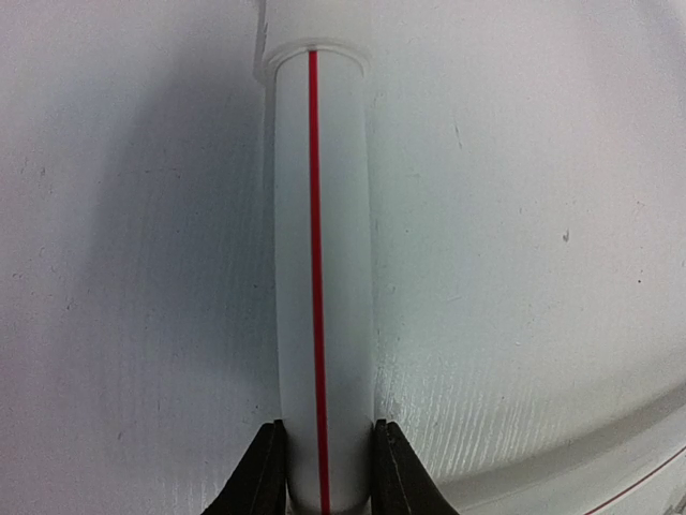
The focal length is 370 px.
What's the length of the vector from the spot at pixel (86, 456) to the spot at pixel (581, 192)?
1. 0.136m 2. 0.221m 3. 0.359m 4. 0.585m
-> 2
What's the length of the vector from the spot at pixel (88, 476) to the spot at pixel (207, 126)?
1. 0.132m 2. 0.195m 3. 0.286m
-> 1
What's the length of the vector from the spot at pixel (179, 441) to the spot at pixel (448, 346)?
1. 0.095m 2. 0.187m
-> 1
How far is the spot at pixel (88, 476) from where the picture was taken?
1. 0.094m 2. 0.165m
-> 1
